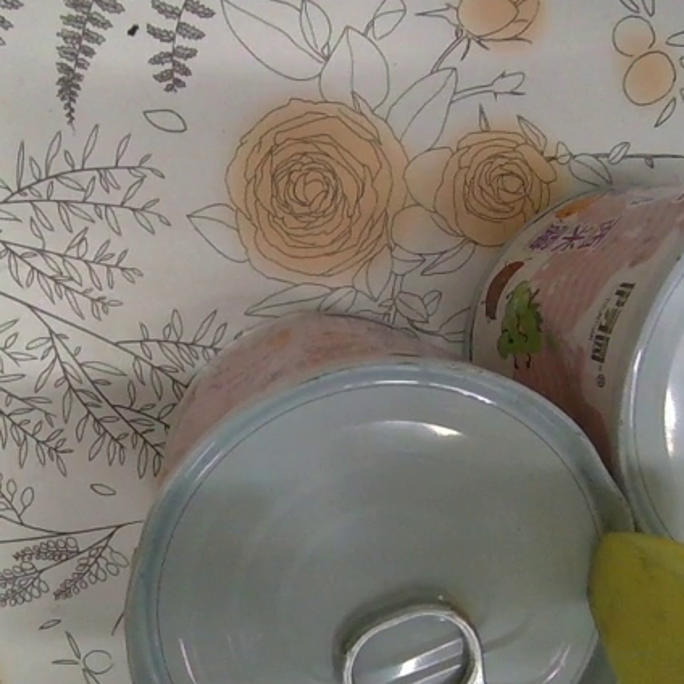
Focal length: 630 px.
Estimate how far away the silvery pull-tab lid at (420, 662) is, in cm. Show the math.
Actual size: about 2.0 cm
Endpoints: (344, 662), (483, 662)
Size in the image = 483 - 344 = 139 px
Distance = focal length * actual size / size in the image = 630 * 2.0 / 139 = 9.1 cm
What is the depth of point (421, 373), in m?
0.09
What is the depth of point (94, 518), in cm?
14.7
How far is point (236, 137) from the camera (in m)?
0.14
